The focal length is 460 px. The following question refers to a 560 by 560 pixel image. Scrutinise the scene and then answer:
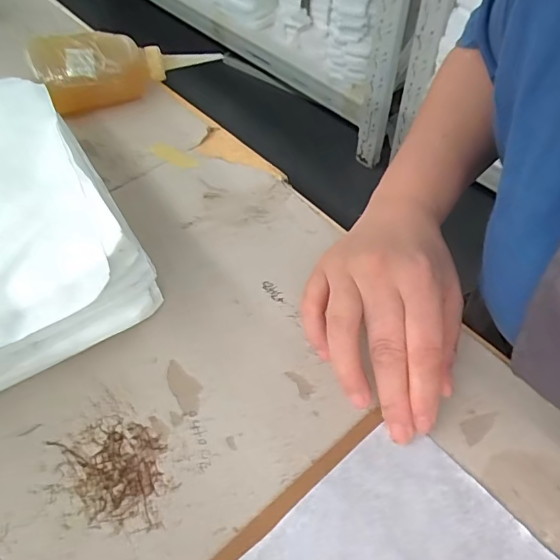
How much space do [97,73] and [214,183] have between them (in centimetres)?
15.8

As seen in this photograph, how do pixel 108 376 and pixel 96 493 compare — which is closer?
pixel 96 493

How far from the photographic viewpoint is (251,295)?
320 mm

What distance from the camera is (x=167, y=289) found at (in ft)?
1.054

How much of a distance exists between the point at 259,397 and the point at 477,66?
296mm

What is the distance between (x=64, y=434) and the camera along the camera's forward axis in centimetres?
26.8

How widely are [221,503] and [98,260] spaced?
14.7 centimetres

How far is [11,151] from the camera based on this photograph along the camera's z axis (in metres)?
0.311

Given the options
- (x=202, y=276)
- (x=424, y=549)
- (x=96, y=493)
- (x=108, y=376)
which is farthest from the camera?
(x=202, y=276)

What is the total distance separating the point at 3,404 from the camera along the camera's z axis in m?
0.279

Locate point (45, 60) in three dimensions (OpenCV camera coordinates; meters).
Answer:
(-0.209, -0.195, 0.408)

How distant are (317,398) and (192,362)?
0.268 feet

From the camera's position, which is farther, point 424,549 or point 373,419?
point 373,419

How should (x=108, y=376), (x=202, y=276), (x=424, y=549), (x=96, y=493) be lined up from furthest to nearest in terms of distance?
(x=202, y=276) → (x=108, y=376) → (x=96, y=493) → (x=424, y=549)

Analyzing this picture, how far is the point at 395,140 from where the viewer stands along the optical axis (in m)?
1.551

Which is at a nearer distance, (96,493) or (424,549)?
(424,549)

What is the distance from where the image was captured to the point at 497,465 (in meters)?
0.248

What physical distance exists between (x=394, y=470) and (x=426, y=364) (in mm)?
61

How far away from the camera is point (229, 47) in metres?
1.755

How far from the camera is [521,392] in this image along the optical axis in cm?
27.1

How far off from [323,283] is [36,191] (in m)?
0.189

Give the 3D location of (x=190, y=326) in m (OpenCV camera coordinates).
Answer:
(-0.059, 0.031, 0.305)

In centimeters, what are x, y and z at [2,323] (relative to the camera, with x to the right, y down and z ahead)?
(-14.5, 2.3, 23.9)
